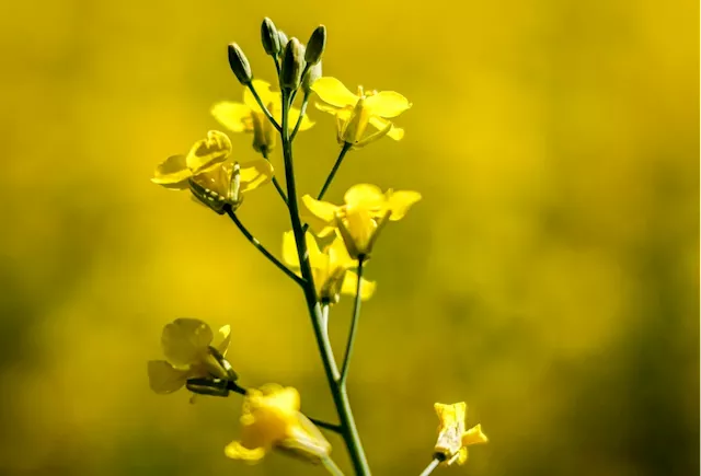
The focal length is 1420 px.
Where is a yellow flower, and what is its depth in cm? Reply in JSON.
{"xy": [213, 173], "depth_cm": 19.7}
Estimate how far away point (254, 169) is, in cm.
19.6
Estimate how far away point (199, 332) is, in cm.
19.3
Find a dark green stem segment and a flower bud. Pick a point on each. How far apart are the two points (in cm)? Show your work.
Dark green stem segment: at (352, 326), depth ~ 19.5 cm
Flower bud: at (292, 65), depth ~ 19.7 cm
Gap in the image plane ~ 3.7 cm
Depth gap = 19.7 - 19.5 = 0.2 cm
Straight-line distance = sqrt(gap in the image plane**2 + depth gap**2) = sqrt(3.7**2 + 0.2**2) = 3.7 cm
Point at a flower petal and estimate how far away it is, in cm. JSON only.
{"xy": [185, 340], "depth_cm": 19.4}
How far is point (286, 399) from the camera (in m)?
0.18
